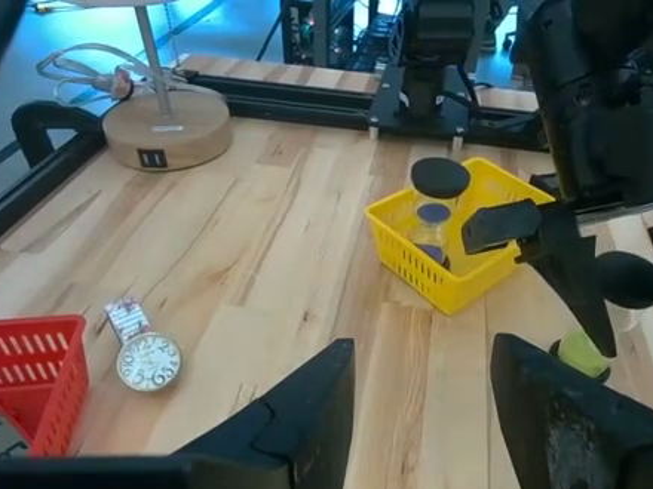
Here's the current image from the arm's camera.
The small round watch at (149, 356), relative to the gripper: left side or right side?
left
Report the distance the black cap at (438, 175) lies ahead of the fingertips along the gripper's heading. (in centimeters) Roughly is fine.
about 28 centimeters
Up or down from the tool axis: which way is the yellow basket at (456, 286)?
down
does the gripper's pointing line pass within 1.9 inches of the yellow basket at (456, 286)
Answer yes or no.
no
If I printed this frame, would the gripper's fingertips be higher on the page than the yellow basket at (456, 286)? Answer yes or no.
no
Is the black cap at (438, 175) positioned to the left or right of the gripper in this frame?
right
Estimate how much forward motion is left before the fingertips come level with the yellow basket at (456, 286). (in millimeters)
about 239 millimeters
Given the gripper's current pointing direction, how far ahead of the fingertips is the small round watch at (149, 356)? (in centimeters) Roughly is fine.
about 19 centimeters
